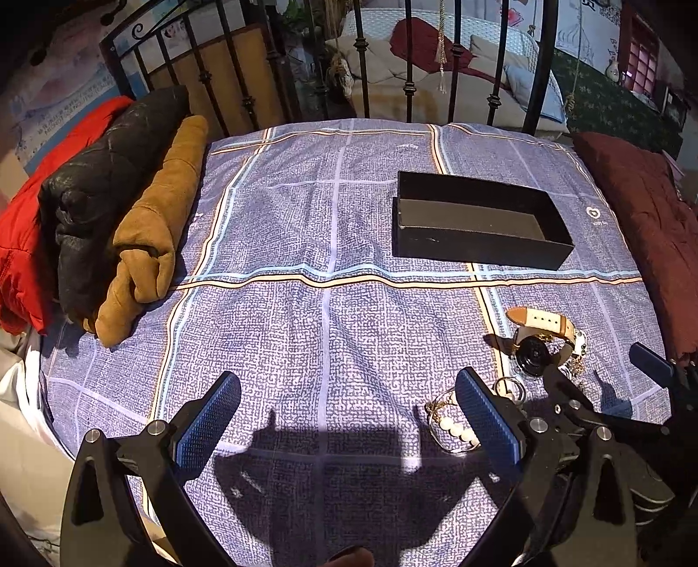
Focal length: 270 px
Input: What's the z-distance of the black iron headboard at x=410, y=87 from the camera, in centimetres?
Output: 50.0 centimetres.
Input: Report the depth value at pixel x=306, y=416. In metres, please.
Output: 0.180 metres.
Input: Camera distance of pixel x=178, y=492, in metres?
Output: 0.043 metres.
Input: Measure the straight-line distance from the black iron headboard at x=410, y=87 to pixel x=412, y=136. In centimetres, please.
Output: 26.9 centimetres.
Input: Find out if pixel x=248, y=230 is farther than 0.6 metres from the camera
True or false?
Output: False.
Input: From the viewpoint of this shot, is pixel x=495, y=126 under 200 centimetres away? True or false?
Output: True.
